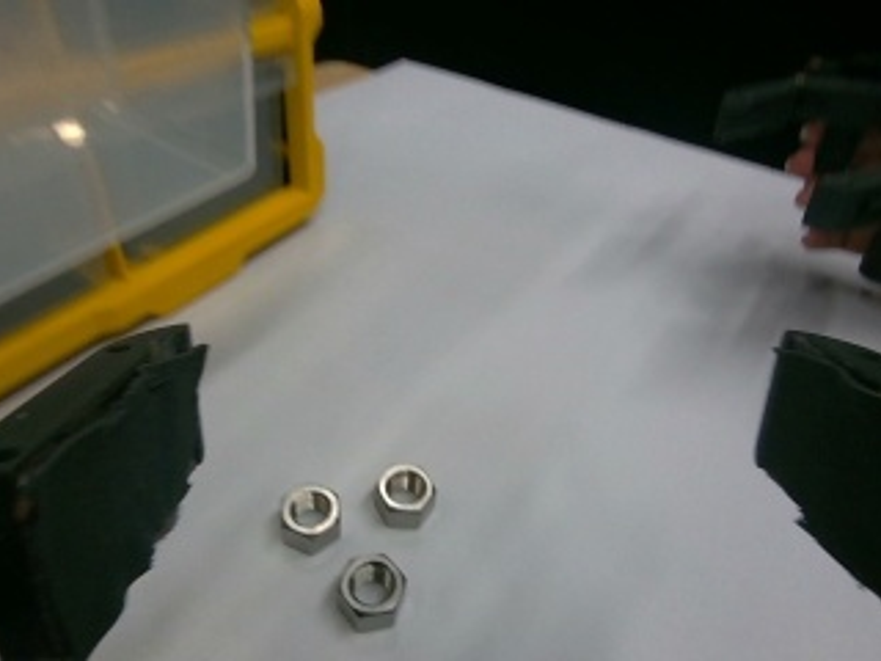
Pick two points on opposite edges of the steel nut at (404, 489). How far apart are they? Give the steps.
Physical size ≈ 2.2 cm
Opposite edges: (404, 466), (404, 527)
Apparent size = 527 - 466 = 61 px
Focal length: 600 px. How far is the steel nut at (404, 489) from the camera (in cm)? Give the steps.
Depth = focal length * physical size / apparent size = 600 * 2.2 / 61 = 21.6 cm
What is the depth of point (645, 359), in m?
0.30
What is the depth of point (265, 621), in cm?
19.2
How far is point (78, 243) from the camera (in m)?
0.25
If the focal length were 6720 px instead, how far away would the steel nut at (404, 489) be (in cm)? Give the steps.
Depth = focal length * physical size / apparent size = 6720 * 2.2 / 61 = 242.4 cm
